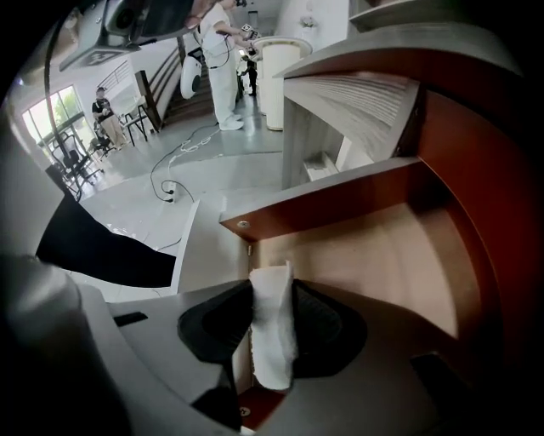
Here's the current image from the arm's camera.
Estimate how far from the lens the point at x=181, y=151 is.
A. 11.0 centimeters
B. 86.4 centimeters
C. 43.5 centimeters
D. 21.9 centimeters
B
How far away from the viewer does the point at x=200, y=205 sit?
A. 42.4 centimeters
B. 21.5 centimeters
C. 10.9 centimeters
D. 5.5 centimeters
C
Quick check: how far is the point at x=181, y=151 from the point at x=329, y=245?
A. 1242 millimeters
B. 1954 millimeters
A
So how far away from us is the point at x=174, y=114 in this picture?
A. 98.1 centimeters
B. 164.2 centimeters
B
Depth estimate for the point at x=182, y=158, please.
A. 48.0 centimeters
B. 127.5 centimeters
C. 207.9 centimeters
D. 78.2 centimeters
D
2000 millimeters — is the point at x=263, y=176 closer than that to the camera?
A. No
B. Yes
B
